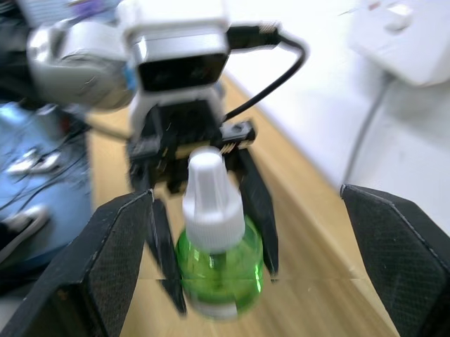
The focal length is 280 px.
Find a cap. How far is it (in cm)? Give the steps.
Location: (209, 192)
Edges: (182, 205), (240, 195)
Apparent span = √((240 - 182)² + (205 - 195)²) = 59 px
True span ≈ 2.4 cm
Distance = focal length · true span / apparent span = 280 · 2.4 / 59 = 11.4 cm
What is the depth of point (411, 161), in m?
0.243
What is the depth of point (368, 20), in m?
0.213
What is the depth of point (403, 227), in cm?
7.0
